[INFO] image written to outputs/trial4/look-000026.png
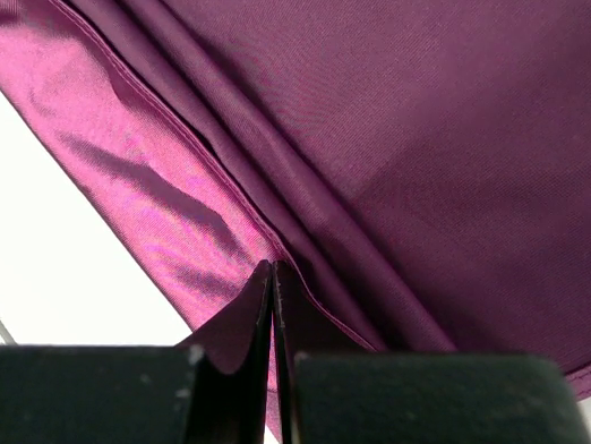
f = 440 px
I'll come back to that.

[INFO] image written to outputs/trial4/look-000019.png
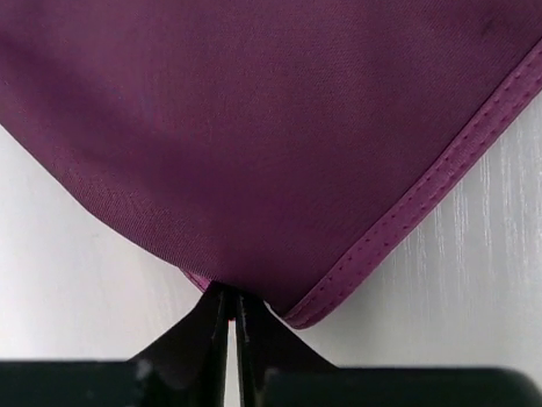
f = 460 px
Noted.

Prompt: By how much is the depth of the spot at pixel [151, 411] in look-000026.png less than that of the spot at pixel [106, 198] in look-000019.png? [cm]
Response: 12.0

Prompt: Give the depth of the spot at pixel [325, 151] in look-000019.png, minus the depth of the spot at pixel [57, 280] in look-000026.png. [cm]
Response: -9.2

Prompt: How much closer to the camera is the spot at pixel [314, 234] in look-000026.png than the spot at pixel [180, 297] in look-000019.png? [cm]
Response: 2.2

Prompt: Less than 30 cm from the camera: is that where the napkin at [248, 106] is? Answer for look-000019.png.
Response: yes

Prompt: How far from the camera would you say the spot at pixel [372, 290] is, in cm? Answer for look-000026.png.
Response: 13.3

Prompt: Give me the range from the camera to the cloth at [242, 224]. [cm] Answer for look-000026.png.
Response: 14.9

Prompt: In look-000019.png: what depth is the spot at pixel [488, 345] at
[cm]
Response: 12.5

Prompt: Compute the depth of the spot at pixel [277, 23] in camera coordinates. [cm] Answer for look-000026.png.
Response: 12.7

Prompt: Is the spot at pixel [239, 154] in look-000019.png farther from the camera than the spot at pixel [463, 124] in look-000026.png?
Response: yes

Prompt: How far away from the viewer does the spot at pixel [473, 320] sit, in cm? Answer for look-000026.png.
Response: 12.6

